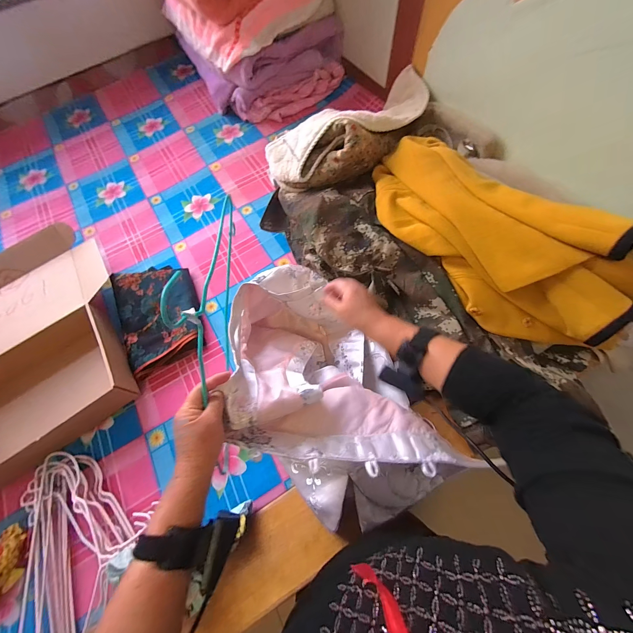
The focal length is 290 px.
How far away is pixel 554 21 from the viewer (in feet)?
1.727

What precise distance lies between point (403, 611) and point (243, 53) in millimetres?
1272

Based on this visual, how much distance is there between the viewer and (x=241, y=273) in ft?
2.704

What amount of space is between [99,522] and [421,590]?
617 millimetres

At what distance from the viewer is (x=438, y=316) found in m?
0.632

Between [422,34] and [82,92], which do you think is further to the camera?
[82,92]

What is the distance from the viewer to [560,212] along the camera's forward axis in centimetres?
51.8

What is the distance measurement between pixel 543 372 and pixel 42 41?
1939 millimetres

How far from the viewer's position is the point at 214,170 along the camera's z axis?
3.287 feet

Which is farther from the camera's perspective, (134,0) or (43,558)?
(134,0)

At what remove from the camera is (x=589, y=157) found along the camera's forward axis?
1.875 ft

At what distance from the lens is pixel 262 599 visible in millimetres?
501

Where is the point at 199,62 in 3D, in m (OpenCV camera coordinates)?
(-0.428, -0.930, 1.058)

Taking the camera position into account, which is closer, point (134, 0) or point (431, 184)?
point (431, 184)

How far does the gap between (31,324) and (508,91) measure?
4.172 feet

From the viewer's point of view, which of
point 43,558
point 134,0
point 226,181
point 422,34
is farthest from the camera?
point 134,0

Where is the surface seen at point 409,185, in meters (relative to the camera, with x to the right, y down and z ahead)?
(0.215, -0.300, 0.665)

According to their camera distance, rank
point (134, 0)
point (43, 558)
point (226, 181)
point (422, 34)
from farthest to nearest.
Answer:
1. point (134, 0)
2. point (226, 181)
3. point (422, 34)
4. point (43, 558)

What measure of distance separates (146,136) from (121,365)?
0.931 metres

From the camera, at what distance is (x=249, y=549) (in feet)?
1.739

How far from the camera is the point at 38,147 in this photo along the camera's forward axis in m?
1.154

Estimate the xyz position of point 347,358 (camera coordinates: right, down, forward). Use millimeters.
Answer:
(66, 89, 614)

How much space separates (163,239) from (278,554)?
88.7 centimetres
